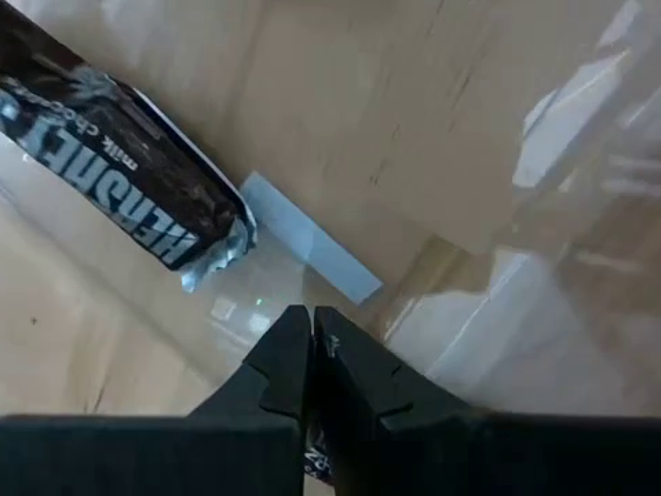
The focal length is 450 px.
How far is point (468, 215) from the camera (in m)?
0.10
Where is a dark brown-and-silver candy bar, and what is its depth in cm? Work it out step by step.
Position in the image: (91, 138)
Endpoints: (49, 170), (119, 82)
Size in pixels = √((119 − 49)² + (170 − 82)²) = 112 px
Physical size ≈ 2.5 cm
Depth = focal length × physical size / size in pixels = 450 × 2.5 / 112 = 10.0 cm
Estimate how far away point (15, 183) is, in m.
0.13
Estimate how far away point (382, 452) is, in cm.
6.1
